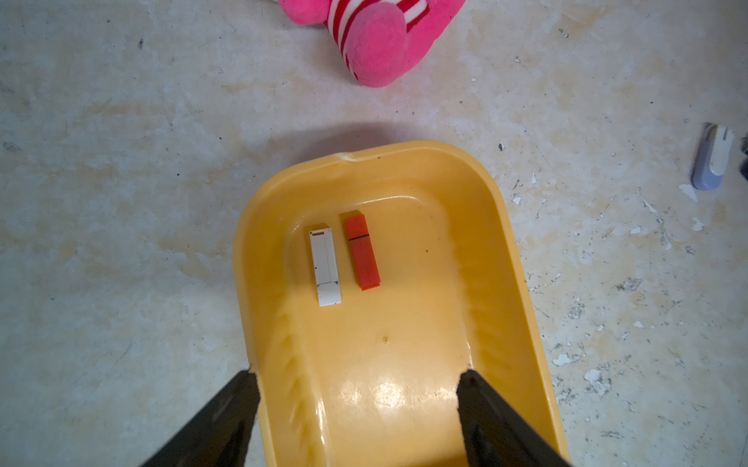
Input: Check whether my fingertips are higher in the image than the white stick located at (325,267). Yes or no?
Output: No.
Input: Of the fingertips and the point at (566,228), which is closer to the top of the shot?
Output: The point at (566,228).
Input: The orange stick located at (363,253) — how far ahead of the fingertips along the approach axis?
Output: About 0.115 m.
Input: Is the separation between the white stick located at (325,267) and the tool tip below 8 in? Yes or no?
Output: Yes.
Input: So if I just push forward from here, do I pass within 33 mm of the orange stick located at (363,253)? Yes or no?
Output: Yes.
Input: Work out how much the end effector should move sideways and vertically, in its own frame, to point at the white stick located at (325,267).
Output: 0.030 m to the left / 0.025 m down.
